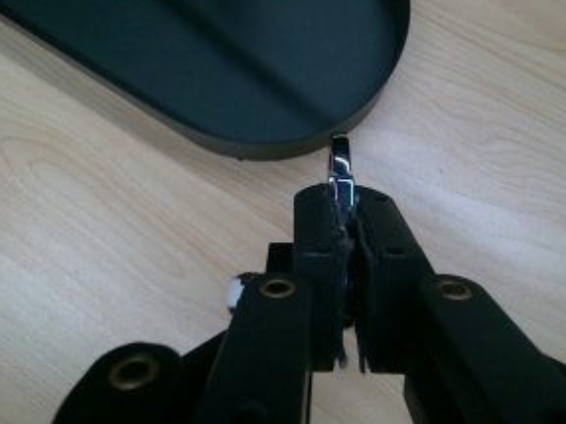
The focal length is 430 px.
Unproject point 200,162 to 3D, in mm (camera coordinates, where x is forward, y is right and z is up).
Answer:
(233, -44, 27)

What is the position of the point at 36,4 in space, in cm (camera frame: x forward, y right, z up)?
(24.9, -14.0, 11.8)

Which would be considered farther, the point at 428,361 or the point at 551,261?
the point at 551,261

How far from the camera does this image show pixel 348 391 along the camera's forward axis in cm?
21.3

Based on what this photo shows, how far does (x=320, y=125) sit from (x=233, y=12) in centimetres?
8.4

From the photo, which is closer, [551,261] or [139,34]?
[551,261]

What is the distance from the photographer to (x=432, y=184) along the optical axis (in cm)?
22.9

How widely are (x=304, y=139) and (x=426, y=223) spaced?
0.081 m

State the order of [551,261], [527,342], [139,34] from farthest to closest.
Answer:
[139,34] > [551,261] > [527,342]

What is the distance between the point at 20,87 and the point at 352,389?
0.240m

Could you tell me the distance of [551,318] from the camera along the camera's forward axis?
0.216m

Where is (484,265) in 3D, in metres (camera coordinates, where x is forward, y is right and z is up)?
(0.221, 0.107, -0.028)

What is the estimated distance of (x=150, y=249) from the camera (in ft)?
0.743

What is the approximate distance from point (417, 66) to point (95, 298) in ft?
0.705

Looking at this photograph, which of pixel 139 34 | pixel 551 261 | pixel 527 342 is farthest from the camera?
pixel 139 34

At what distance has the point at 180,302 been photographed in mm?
221

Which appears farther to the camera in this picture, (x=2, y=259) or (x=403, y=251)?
(x=2, y=259)

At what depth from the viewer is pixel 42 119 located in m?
0.239

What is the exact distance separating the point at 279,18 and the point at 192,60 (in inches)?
2.17

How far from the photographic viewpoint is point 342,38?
0.795 ft

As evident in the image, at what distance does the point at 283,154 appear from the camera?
0.730 ft

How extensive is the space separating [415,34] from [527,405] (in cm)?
23.9

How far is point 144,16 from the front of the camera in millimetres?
246
